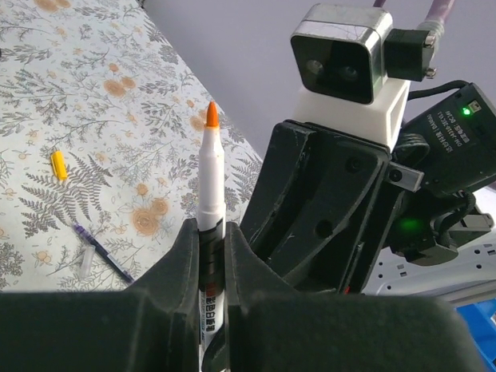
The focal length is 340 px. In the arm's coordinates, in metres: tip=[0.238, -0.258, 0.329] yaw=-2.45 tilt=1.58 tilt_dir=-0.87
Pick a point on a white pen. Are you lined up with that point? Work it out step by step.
White pen: at (210, 162)
Where the gripper would land, going straight down: (30, 367)
Offset right in the picture ≈ -0.027 m (as if seen from straight overhead; perspective puts the point's pixel right of the landing spot)
Offset up in the picture ≈ -0.003 m
Picture right, in the arm's axes = (cos(yaw), sin(yaw)) = (cos(-2.45), sin(-2.45)) = (-0.770, -0.638)
Picture up, in the arm's axes = (-sin(yaw), cos(yaw)) = (0.638, -0.770)
Move = offset right × picture right + offset up × picture up = -0.027 × (-0.770, -0.638) + (-0.003) × (0.638, -0.770) = (0.019, 0.020) m
New position = tip + move = (0.238, -0.258) + (0.019, 0.020) = (0.257, -0.238) m
Length of the move = √(0.019² + 0.020²) = 0.028 m
Lined up (within 0.02 m)? 0.028 ≥ 0.02, so no
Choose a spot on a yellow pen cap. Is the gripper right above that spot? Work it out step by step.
Yellow pen cap: at (57, 156)
Where the gripper would land, going straight down: (30, 367)
Offset right in the picture ≈ -0.055 m (as if seen from straight overhead; perspective puts the point's pixel right of the landing spot)
Offset up in the picture ≈ 0.256 m
Picture right, in the arm's axes = (cos(yaw), sin(yaw)) = (cos(-2.45), sin(-2.45)) = (-0.770, -0.638)
Picture up, in the arm's axes = (-sin(yaw), cos(yaw)) = (0.638, -0.770)
Move = offset right × picture right + offset up × picture up = -0.055 × (-0.770, -0.638) + 0.256 × (0.638, -0.770) = (0.206, -0.162) m
New position = tip + move = (0.238, -0.258) + (0.206, -0.162) = (0.444, -0.420) m
Length of the move = √(0.206² + (-0.162)²) = 0.262 m
Lined up (within 0.02 m)? 0.262 ≥ 0.02, so no
